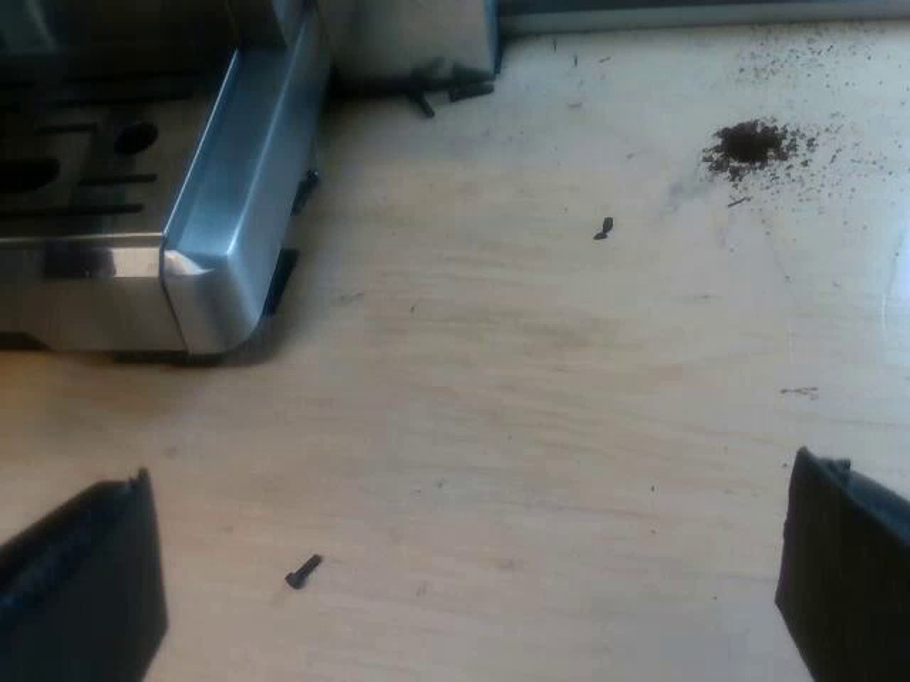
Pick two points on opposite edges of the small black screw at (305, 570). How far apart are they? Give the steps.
Real size ~ 1.4 cm
Endpoints: (290, 586), (321, 555)
Apparent size = sqrt((321 - 290)**2 + (586 - 555)**2) = 44 px
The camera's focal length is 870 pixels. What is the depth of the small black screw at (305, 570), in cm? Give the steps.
Distance = focal length * real size / apparent size = 870 * 1.4 / 44 = 27.7 cm
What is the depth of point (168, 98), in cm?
37.1
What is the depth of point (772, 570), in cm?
27.8
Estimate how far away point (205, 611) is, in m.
0.299
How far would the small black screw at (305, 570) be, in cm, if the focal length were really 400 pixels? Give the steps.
Distance = focal length * real size / apparent size = 400 * 1.4 / 44 = 12.7 cm
